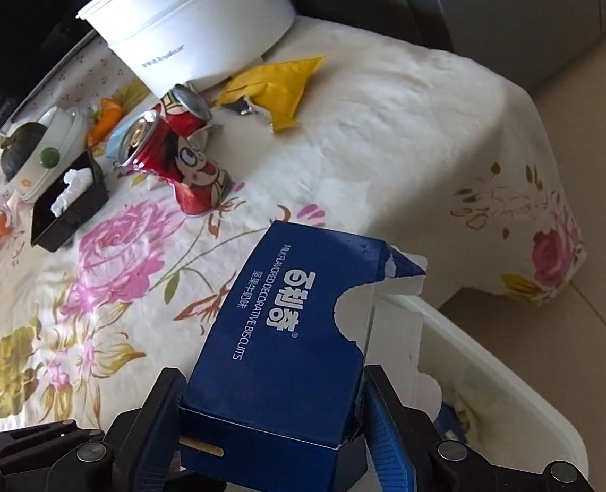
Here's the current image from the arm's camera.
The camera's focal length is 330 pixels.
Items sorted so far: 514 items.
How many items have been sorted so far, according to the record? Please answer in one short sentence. A total of 514 items have been sorted so far.
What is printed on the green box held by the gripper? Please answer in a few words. The box is blue, with white lettering.
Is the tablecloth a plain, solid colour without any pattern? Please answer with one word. No
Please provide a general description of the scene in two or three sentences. A gripper holds an opened piece of packaging above a white bin that stands beside a table. The table is covered with a floral cloth and bears various items, including crushed cans, a wrapper, a black tray and a large white tub.
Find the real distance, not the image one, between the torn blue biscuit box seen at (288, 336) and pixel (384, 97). 23.3 centimeters or so.
